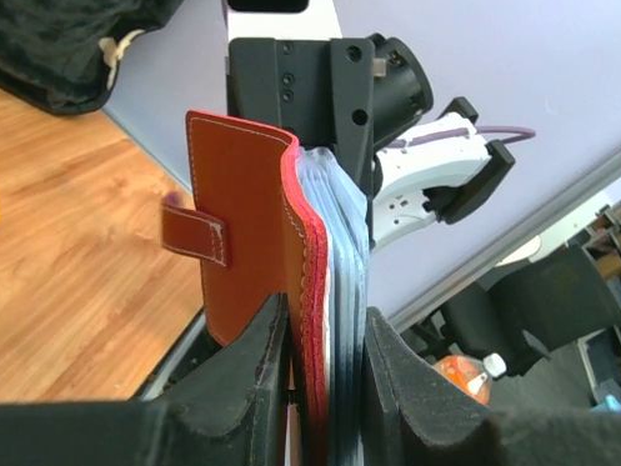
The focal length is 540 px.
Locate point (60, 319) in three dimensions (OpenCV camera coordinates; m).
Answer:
(-0.267, 0.093, 0.586)

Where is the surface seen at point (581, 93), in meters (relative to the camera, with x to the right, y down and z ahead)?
(0.392, -0.202, 0.761)

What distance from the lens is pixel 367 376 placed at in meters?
0.106

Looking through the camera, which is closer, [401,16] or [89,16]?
[89,16]

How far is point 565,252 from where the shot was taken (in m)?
2.805

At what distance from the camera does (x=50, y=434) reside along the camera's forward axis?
0.034 metres

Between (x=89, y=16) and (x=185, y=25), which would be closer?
(x=89, y=16)

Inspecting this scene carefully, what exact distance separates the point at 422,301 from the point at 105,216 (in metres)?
0.547

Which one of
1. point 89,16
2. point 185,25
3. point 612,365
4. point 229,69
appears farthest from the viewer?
point 612,365

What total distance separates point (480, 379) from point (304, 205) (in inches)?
29.90

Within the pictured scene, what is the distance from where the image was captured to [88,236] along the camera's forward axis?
0.683 metres

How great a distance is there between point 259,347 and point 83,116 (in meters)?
0.814

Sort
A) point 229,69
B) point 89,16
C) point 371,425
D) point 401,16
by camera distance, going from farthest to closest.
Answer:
point 401,16 → point 89,16 → point 229,69 → point 371,425

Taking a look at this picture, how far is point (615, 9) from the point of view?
70.9 centimetres

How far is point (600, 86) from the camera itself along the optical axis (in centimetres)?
75.2

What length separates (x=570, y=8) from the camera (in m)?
0.721

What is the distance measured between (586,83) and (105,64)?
68.3 centimetres

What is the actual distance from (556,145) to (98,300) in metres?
0.675

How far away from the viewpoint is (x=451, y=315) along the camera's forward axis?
8.032 ft

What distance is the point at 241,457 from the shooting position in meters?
0.068

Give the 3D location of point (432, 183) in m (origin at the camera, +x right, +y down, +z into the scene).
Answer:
(0.115, -0.047, 0.502)

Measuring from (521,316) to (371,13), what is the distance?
2.193 metres

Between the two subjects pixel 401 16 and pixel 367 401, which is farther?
pixel 401 16
